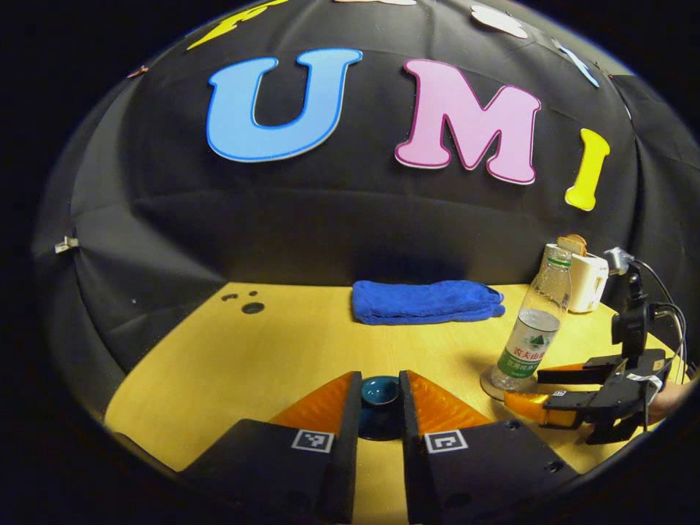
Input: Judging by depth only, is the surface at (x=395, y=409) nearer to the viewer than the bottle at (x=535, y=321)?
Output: Yes.
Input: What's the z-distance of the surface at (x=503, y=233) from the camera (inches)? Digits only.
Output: 19.2
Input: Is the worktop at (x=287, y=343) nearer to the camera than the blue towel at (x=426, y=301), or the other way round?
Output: worktop
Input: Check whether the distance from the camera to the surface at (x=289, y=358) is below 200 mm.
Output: No.
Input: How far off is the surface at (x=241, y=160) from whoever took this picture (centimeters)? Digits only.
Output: 38.9
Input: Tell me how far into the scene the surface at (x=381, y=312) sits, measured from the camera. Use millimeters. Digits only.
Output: 450
